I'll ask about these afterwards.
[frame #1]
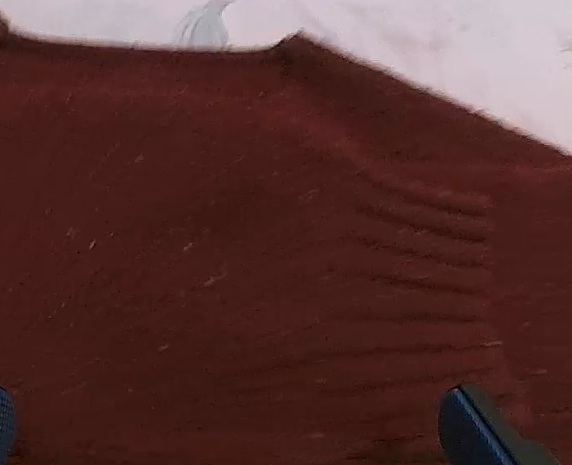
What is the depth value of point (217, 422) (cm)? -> 14 centimetres
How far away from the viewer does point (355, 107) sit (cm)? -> 22 centimetres
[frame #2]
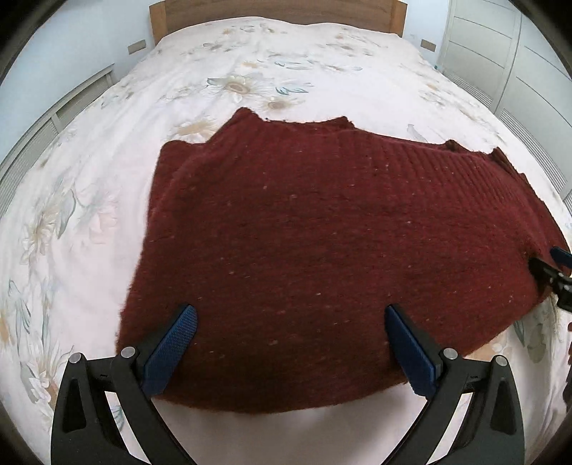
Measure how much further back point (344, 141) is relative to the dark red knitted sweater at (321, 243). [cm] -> 5 centimetres
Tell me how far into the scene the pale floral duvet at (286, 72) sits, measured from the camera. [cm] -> 36 centimetres
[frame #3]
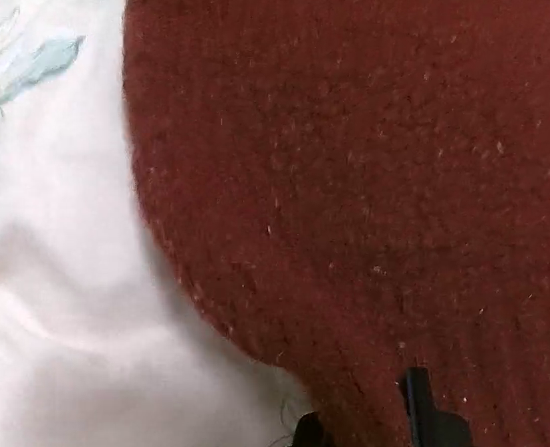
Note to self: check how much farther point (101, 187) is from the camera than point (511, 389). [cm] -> 4 centimetres
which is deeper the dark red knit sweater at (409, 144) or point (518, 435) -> the dark red knit sweater at (409, 144)
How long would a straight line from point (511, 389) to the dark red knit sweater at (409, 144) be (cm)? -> 9 centimetres
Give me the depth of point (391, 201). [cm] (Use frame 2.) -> 13 centimetres
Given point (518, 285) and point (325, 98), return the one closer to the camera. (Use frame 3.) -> point (518, 285)
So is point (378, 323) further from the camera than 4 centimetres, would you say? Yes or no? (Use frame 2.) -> yes
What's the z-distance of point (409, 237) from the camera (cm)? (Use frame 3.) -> 12 centimetres
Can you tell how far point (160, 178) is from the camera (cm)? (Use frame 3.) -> 13 centimetres
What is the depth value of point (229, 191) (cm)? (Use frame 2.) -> 13 centimetres
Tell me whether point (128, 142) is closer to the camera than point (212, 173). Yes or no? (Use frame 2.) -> no
